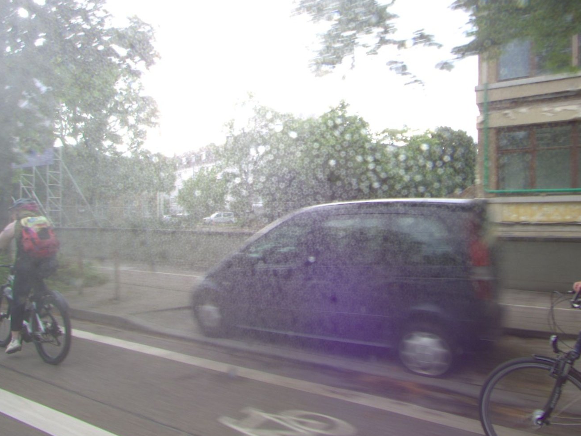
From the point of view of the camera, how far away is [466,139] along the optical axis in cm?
6700

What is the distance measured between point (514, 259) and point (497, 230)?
12.0 feet

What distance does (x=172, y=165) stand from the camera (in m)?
38.0

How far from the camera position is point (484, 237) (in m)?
4.34

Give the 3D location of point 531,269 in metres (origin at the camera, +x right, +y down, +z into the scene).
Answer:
(4.48, 0.93, 8.05)

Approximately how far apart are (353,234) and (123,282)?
6.11 meters

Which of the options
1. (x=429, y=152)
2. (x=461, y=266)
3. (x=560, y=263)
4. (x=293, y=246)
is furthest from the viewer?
(x=429, y=152)

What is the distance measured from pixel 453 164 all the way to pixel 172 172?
50188 mm

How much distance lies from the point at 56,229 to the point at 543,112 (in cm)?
1655

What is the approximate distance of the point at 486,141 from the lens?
16.7m

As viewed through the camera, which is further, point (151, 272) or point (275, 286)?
point (151, 272)

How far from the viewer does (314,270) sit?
5039mm

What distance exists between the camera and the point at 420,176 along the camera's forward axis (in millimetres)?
64389

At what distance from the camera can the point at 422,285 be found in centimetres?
445

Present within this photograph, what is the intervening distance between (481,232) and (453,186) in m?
67.1

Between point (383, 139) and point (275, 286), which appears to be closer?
point (275, 286)

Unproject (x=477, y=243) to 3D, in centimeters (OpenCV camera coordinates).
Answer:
(184, 24, 426)

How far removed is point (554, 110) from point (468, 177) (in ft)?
185

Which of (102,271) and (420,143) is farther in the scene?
(420,143)

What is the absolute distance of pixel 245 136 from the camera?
46.4m

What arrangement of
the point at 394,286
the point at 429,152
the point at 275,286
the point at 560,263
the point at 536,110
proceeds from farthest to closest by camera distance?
the point at 429,152 > the point at 536,110 > the point at 560,263 > the point at 275,286 > the point at 394,286

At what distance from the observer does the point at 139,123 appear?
124 ft

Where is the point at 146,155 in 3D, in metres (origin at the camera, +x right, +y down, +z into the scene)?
(-11.95, -4.94, 36.30)
